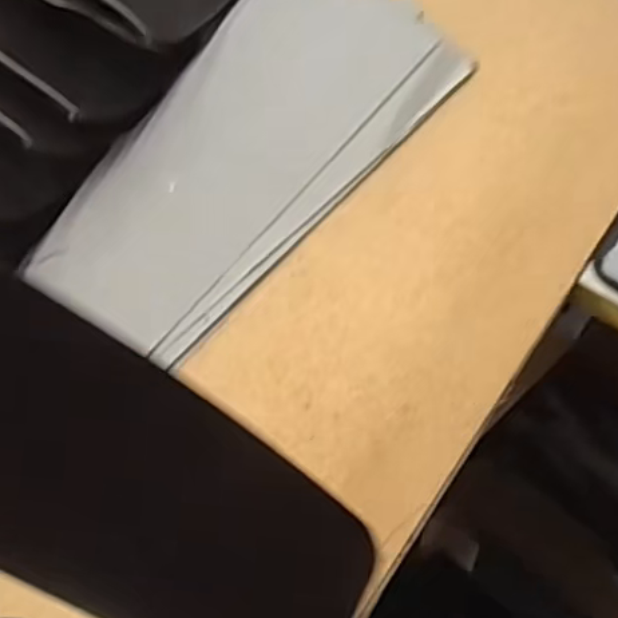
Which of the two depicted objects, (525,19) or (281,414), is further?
(525,19)

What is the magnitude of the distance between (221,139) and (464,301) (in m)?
0.226

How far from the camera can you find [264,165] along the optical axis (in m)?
0.614

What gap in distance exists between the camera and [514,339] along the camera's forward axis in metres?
0.574

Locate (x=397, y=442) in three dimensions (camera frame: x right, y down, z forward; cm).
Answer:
(6.1, 9.9, 55.1)

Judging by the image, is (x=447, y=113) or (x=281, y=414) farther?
(x=447, y=113)

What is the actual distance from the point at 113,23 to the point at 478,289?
33.6cm

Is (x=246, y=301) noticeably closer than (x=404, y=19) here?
Yes

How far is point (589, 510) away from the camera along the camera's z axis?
115.2 cm

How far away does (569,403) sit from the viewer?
1.144 metres

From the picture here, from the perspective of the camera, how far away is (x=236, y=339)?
573 mm

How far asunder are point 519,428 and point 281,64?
2.399ft

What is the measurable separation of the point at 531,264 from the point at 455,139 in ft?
0.376

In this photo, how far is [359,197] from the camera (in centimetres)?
61.7

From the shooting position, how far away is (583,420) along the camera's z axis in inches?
45.04

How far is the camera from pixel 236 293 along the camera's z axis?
58.5cm

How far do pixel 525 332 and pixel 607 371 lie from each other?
60.5 centimetres

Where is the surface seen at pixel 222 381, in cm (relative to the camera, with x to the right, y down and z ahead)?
(-6.6, 5.6, 55.5)

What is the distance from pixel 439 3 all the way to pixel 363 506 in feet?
1.306

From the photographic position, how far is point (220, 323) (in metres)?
0.576

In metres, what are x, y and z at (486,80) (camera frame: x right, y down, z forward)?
(0.128, -0.168, 0.637)
